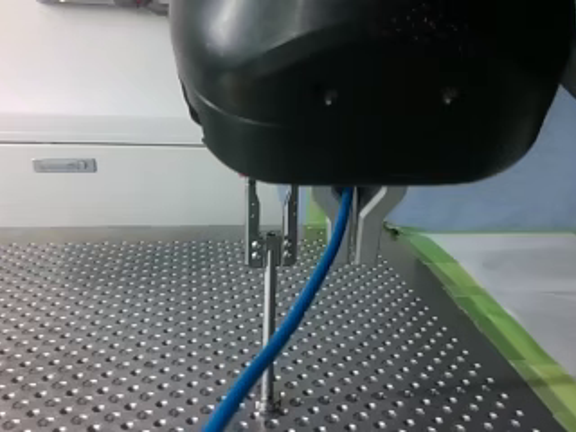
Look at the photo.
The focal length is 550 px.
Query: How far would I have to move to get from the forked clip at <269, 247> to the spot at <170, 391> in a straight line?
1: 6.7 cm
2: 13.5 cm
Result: 2
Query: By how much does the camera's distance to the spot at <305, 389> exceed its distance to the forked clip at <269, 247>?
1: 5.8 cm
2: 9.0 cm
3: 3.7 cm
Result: 1
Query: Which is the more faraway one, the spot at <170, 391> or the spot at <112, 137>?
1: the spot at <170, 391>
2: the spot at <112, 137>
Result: 2
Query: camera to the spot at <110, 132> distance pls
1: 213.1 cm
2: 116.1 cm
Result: 2
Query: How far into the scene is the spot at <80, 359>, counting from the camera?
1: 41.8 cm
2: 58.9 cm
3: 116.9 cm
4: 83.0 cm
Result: 1
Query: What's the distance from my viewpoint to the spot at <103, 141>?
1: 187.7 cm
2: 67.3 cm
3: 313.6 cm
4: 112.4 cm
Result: 4
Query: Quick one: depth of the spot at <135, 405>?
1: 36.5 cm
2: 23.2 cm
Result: 1
